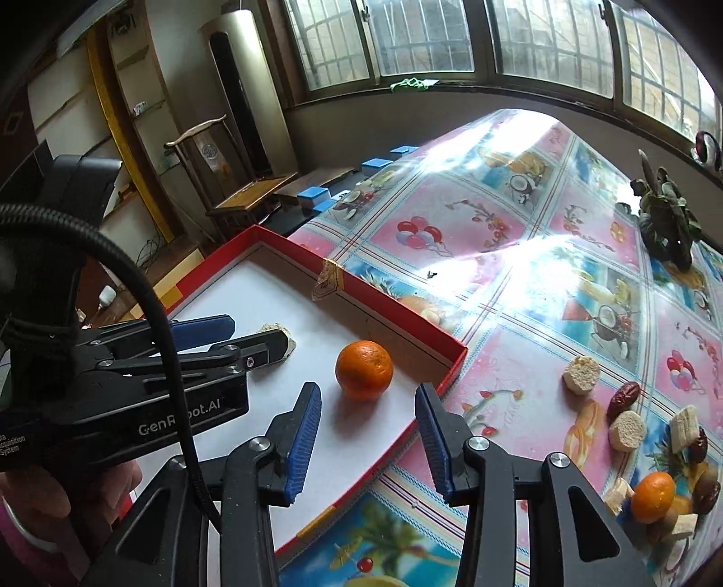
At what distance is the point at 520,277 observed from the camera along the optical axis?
219mm

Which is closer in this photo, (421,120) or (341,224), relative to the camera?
(341,224)

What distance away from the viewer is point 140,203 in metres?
1.283

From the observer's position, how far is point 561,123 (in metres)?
0.306

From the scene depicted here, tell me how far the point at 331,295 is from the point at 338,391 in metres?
0.088

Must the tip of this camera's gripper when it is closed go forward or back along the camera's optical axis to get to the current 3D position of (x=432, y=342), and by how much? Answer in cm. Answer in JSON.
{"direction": "forward", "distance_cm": 4.5}

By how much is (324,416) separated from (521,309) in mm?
168

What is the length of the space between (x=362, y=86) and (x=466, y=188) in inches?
60.32

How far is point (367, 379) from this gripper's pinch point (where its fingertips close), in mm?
23

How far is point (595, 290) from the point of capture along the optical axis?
0.622 ft

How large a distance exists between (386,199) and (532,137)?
27.4 cm

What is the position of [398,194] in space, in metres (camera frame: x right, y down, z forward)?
(0.039, -0.142, 0.288)

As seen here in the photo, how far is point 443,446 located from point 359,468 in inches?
3.29

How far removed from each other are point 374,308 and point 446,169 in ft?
0.711

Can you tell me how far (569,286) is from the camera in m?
0.200

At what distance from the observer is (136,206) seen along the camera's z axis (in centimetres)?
127.1

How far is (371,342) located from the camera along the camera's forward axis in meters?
0.163

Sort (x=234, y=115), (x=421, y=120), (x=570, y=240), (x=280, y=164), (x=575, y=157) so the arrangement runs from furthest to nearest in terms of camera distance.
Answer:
(x=280, y=164), (x=234, y=115), (x=421, y=120), (x=575, y=157), (x=570, y=240)

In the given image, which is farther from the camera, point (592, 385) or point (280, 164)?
point (280, 164)

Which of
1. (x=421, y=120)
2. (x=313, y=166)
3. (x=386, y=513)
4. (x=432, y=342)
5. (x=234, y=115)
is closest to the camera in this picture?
(x=386, y=513)

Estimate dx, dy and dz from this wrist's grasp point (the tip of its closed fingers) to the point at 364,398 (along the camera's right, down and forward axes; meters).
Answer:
(-0.001, 0.009, 0.029)

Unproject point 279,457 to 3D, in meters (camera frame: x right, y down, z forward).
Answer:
(-0.025, 0.041, 0.074)

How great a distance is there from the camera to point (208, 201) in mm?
1337

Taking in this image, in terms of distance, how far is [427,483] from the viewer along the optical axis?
0.134 meters

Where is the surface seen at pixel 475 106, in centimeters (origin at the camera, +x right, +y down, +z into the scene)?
(48.1, -93.0, 86.7)

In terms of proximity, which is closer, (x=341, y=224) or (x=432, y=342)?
(x=432, y=342)

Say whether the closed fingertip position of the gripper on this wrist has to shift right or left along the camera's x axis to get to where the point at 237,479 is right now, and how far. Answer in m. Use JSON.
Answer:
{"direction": "left", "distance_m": 0.036}
